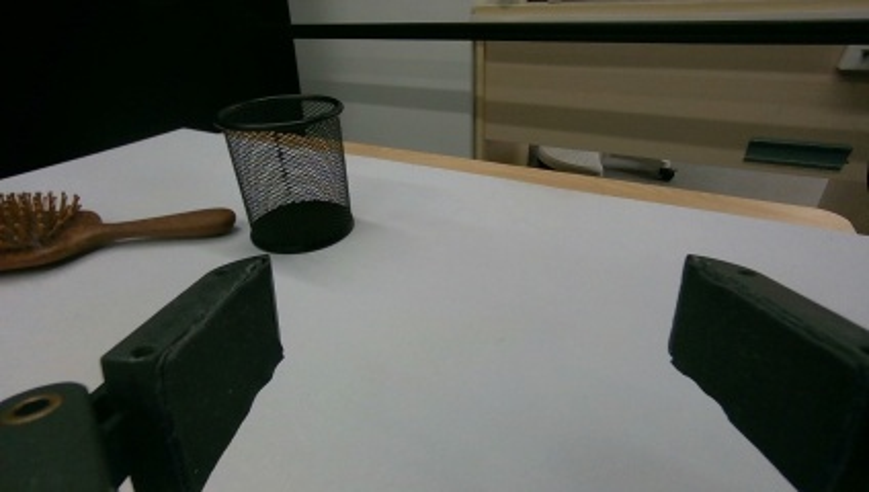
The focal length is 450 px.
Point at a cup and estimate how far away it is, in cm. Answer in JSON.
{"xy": [287, 175], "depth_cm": 30.4}
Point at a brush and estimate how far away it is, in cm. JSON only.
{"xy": [101, 232], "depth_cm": 34.3}
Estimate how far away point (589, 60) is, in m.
1.30
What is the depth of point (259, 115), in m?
0.34
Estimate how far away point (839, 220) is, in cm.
40.6
